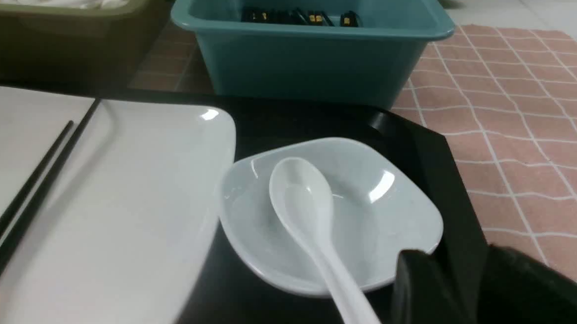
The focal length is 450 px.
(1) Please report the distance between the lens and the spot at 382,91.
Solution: Somewhere near 407 mm.
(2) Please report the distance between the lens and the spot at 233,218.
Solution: Somewhere near 288 mm.
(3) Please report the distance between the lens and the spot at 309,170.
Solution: Somewhere near 313 mm.
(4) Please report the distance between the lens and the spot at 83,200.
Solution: Somewhere near 310 mm.
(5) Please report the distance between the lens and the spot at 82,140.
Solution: Somewhere near 359 mm.
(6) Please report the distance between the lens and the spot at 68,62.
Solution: Somewhere near 395 mm.
